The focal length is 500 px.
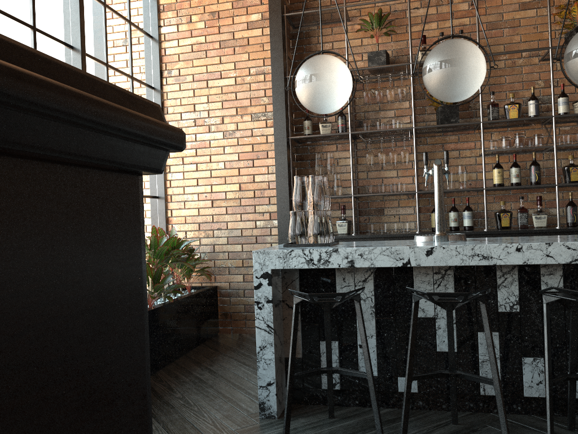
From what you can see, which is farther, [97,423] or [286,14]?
[286,14]

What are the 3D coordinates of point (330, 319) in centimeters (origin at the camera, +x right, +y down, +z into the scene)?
(21, 52, 256)

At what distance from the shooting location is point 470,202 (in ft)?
15.3

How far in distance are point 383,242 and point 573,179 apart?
2.23 m

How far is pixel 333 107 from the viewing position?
289 centimetres

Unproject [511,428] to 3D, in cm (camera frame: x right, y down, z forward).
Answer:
(108, 103, 243)

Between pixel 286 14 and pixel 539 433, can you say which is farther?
pixel 286 14

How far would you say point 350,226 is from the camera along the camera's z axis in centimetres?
469

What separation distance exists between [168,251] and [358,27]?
281 centimetres

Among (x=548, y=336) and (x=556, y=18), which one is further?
(x=556, y=18)

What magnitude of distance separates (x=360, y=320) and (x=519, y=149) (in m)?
2.64

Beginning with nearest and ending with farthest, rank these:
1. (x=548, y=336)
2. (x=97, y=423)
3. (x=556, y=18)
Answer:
(x=97, y=423), (x=548, y=336), (x=556, y=18)

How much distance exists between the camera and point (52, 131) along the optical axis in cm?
28

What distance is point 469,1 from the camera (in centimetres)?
466

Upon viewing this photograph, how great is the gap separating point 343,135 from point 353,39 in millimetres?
997

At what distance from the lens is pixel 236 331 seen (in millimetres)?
4762

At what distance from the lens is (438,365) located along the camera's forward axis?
2.67 m

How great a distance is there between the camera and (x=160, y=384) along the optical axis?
10.9 feet

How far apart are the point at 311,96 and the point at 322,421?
177 centimetres

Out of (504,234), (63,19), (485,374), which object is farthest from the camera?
(504,234)

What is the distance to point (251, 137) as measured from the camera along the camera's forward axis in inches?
187

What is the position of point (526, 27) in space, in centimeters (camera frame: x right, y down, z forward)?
(216, -172, 454)

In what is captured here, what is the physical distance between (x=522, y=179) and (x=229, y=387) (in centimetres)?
318
